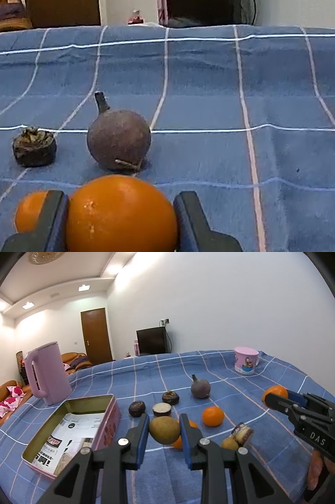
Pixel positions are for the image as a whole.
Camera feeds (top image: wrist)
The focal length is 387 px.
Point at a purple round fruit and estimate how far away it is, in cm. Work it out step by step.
Position in the image: (119, 139)
Edge pixels: (89, 128), (151, 140)
Span in pixels = √((151 - 89)² + (140 - 128)²) = 63 px
Actual span ≈ 4.8 cm
Distance from the camera = focal length · actual span / span in pixels = 387 · 4.8 / 63 = 29.5 cm
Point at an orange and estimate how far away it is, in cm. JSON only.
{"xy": [122, 230], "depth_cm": 10.1}
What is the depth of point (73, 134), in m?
0.36
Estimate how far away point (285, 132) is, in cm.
31.4
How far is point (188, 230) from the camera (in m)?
0.10
